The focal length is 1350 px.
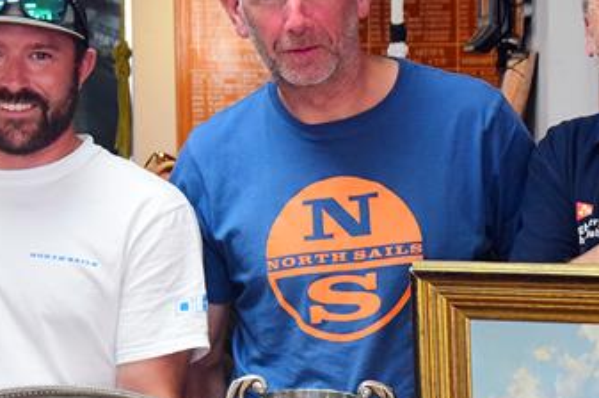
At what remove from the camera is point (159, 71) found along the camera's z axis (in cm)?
604

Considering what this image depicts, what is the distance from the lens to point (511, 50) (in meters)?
3.66

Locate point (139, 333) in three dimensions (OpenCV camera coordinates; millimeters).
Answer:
(-215, 182, 1842)

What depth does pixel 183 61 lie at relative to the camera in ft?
19.6

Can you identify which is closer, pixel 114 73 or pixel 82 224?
pixel 82 224

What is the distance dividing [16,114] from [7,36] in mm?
105

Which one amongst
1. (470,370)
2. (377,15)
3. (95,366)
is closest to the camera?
(470,370)

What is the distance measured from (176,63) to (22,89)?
4.17 meters

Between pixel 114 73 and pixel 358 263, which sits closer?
pixel 358 263

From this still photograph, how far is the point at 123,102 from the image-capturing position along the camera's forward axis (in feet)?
16.9

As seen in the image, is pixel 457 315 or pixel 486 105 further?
pixel 486 105

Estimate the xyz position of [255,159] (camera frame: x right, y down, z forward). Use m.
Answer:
(-0.06, -0.06, 1.99)

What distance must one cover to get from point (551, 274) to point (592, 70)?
176cm

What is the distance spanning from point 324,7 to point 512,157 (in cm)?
36

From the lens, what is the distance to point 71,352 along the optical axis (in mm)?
1851

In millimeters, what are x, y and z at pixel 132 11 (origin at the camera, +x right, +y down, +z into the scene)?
(-725, -820, 6079)

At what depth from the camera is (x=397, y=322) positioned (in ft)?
6.26

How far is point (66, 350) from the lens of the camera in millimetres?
1851

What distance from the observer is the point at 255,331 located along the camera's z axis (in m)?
1.98

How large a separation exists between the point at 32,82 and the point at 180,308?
36 centimetres

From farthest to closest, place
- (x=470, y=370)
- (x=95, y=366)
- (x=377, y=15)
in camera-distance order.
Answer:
(x=377, y=15) → (x=95, y=366) → (x=470, y=370)

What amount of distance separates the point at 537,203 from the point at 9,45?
74cm

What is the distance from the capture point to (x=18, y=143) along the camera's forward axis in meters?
1.87
